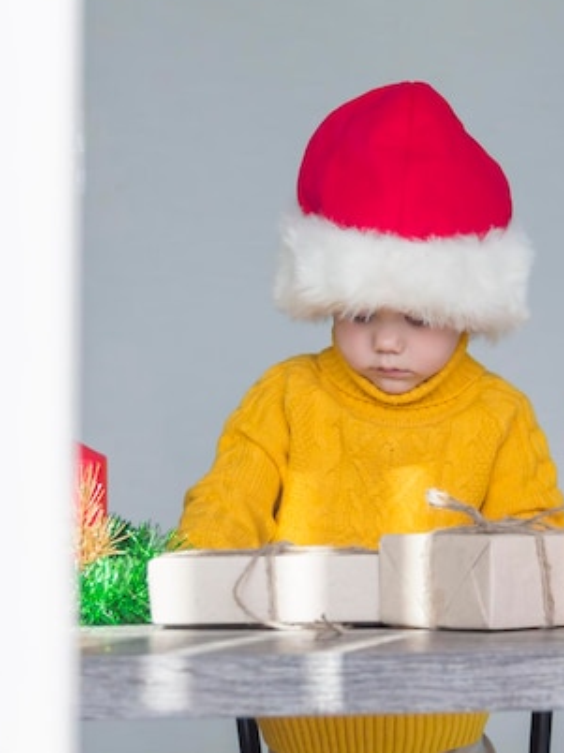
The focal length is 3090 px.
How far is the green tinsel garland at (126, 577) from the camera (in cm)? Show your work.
Opposite edges: (141, 521), (100, 626)
True size ≈ 8.8 cm
Size in pixels = √((141 - 100)² + (626 - 521)²) = 113 px
Depth = focal length × true size / size in pixels = 3090 × 8.8 / 113 = 240.6 cm
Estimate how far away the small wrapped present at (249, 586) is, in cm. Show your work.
Opposite edges: (147, 590), (379, 585)
True size ≈ 17.6 cm
Size in pixels = √((379 - 147)² + (590 - 585)²) = 232 px
Depth = focal length × true size / size in pixels = 3090 × 17.6 / 232 = 234.4 cm
